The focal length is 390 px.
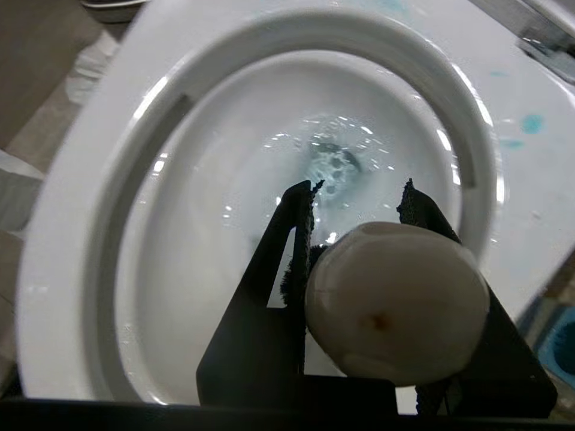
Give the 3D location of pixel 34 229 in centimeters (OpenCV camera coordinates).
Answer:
(-18.4, 1.0, 29.8)

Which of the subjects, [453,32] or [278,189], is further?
[278,189]

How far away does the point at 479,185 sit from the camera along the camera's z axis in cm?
32.1

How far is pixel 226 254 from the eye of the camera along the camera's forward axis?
0.44 metres

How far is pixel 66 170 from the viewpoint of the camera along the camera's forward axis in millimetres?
299

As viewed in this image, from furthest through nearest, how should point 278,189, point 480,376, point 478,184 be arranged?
point 278,189 > point 478,184 > point 480,376

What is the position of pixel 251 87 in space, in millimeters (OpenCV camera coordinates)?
(-34, -125, 384)

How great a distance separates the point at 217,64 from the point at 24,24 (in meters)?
0.44

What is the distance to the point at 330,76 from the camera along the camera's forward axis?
1.248 feet

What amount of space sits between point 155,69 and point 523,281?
331 mm

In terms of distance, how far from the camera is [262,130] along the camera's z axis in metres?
0.43

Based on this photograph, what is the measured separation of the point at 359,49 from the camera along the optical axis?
0.34 metres

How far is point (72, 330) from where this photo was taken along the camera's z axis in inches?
11.65

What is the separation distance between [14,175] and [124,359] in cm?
42.9

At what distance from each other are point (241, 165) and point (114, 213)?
15.2 cm

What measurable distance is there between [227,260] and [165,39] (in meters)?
0.23

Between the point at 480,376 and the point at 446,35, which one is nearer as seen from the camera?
the point at 480,376

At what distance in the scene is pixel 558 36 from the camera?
10.62 inches

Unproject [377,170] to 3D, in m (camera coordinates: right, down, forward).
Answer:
(0.107, -0.053, 0.452)

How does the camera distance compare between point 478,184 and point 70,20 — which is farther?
point 70,20

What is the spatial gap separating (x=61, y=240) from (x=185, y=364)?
0.17 m

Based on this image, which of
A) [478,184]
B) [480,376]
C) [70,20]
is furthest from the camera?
[70,20]

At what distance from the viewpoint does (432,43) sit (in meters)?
0.30
